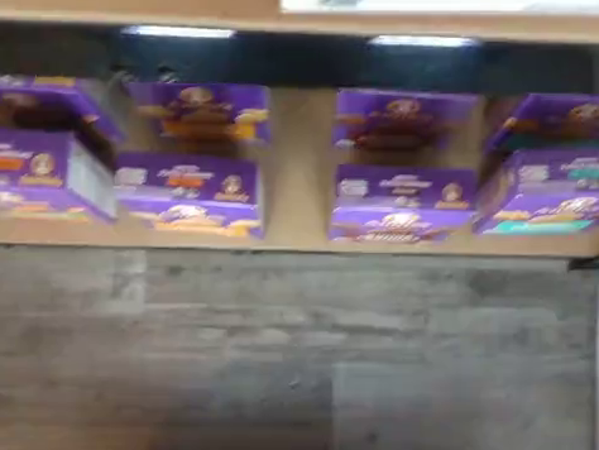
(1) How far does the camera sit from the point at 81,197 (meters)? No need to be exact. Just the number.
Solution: 0.80
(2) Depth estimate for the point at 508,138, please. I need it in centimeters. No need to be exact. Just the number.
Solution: 89
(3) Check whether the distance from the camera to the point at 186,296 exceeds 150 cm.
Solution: no
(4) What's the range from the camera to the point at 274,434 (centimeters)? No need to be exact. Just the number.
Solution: 97
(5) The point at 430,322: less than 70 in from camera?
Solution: yes
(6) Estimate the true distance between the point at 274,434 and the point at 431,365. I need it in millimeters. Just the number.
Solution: 223
